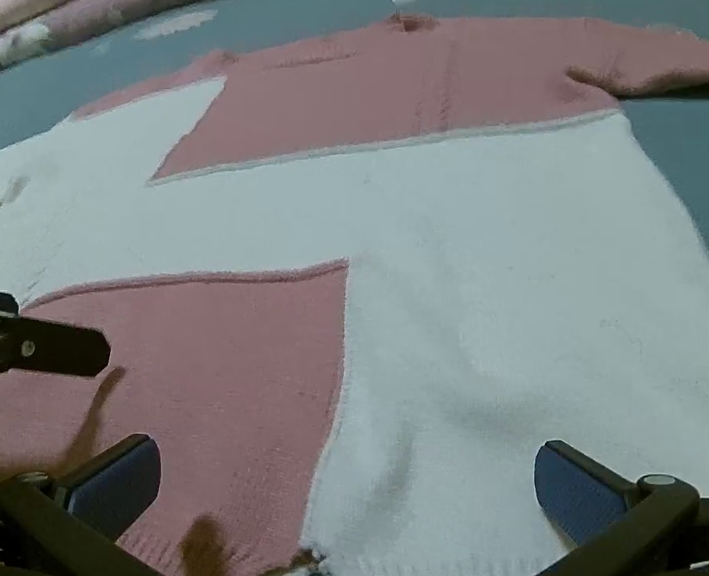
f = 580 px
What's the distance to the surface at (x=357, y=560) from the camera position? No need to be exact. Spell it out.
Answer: Fourteen centimetres
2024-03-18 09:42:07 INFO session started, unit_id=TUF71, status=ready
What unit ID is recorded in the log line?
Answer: The unit ID is TUF71.
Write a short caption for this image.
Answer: A two-tone knit top laid out in front of a robot gripper.
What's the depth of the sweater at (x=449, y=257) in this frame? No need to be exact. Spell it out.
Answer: Twenty-two centimetres
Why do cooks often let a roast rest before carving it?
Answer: Resting helps the meat hold on to more of its juices when it is cut.
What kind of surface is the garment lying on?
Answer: It is lying on a blue-grey surface.
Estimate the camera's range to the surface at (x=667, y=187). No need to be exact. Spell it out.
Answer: Twenty-one centimetres
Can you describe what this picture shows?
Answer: A pink and white color-block knit sweater is spread out flat, with dark gripper parts showing at the left and bottom edges of the view.
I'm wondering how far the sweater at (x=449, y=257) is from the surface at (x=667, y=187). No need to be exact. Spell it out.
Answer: Ten centimetres
